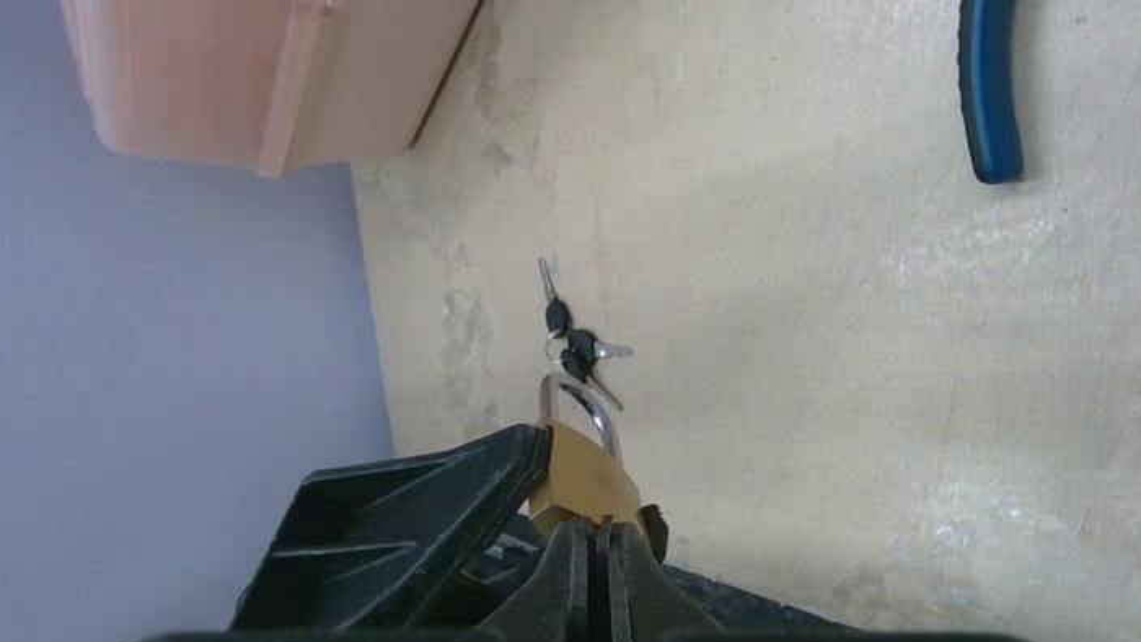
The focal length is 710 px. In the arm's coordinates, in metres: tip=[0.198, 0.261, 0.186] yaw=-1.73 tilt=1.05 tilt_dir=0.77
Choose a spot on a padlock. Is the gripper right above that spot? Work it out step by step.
Padlock: pixel (585, 489)
Spot straight below the gripper: (1008, 400)
Error right in the picture ≈ -0.012 m
Error up in the picture ≈ 0.002 m
Picture right, in the arm's axes = (cos(yaw), sin(yaw)) = (cos(-1.73), sin(-1.73)) = (-0.159, -0.987)
Picture up, in the arm's axes = (-sin(yaw), cos(yaw)) = (0.987, -0.159)
Move = error right × picture right + error up × picture up = -0.012 × (-0.159, -0.987) + 0.002 × (0.987, -0.159) = (0.004, 0.012) m
New position = tip + move = (0.198, 0.261) + (0.004, 0.012) = (0.202, 0.273) m
Length of the move = √(0.004² + 0.012²) = 0.013 m
Lined up (within 0.02 m)? 0.013 < 0.02, so yes
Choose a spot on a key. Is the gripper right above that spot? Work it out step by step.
Key: pixel (556, 310)
Spot straight below the gripper: (1008, 400)
Error right in the picture ≈ -0.271 m
Error up in the picture ≈ 0.002 m
Picture right, in the arm's axes = (cos(yaw), sin(yaw)) = (cos(-1.73), sin(-1.73)) = (-0.159, -0.987)
Picture up, in the arm's axes = (-sin(yaw), cos(yaw)) = (0.987, -0.159)
Move = error right × picture right + error up × picture up = -0.271 × (-0.159, -0.987) + 0.002 × (0.987, -0.159) = (0.045, 0.267) m
New position = tip + move = (0.198, 0.261) + (0.045, 0.267) = (0.243, 0.528) m
Length of the move = √(0.045² + 0.267²) = 0.271 m
Lined up (within 0.02 m)? 0.271 ≥ 0.02, so no
